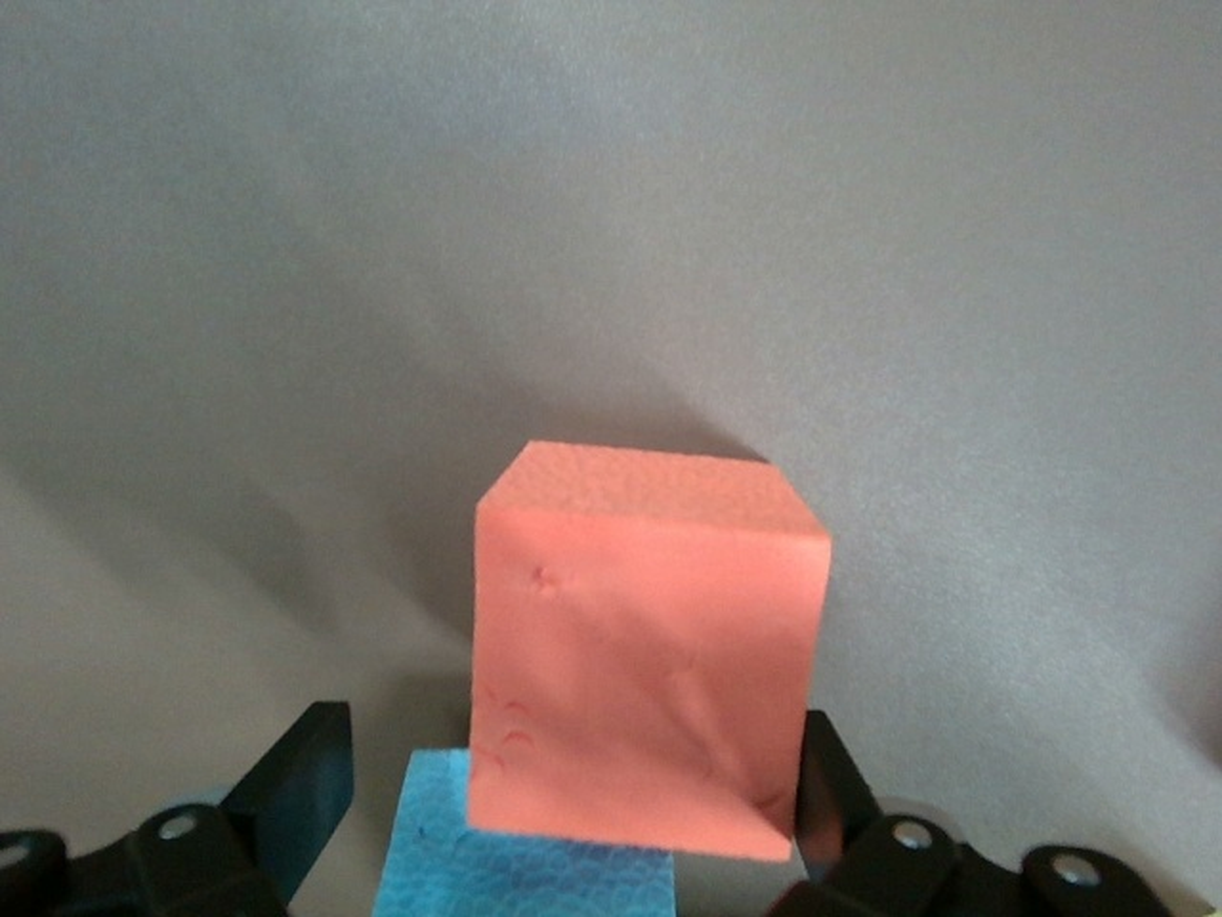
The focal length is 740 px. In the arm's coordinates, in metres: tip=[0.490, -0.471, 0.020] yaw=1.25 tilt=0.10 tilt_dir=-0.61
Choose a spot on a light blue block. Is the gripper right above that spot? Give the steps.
Light blue block: at (447, 868)
Where the gripper would land: (570, 746)
Gap right in the picture: about -0.022 m
Gap up in the picture: about -0.013 m
Picture right, in the arm's axes = (cos(yaw), sin(yaw)) = (cos(1.25), sin(1.25)) = (0.315, 0.949)
Picture up, in the arm's axes = (-sin(yaw), cos(yaw)) = (-0.949, 0.315)
Move = gap right * picture right + gap up * picture up = -0.022 * (0.315, 0.949) + (-0.013) * (-0.949, 0.315) = (0.005, -0.025) m
Goal = tip + move = (0.490, -0.471) + (0.005, -0.025) = (0.495, -0.496) m
Distance to move = sqrt(0.005^2 + (-0.025)^2) = 0.025 m
Lined up (within 0.02 m)? 0.025 >= 0.02, so no
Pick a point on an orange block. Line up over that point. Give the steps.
Orange block: at (652, 583)
Where the gripper would land: (570, 746)
Gap right in the picture: about 0.018 m
Gap up in the picture: about 0.049 m
Picture right, in the arm's axes = (cos(yaw), sin(yaw)) = (cos(1.25), sin(1.25)) = (0.315, 0.949)
Picture up, in the arm's axes = (-sin(yaw), cos(yaw)) = (-0.949, 0.315)
Move = gap right * picture right + gap up * picture up = 0.018 * (0.315, 0.949) + 0.049 * (-0.949, 0.315) = (-0.041, 0.033) m
Goal = tip + move = (0.490, -0.471) + (-0.041, 0.033) = (0.449, -0.438) m
Distance to move = sqrt((-0.041)^2 + 0.033^2) = 0.053 m
Lined up to begin with (within 0.02 m)? 0.053 >= 0.02, so no
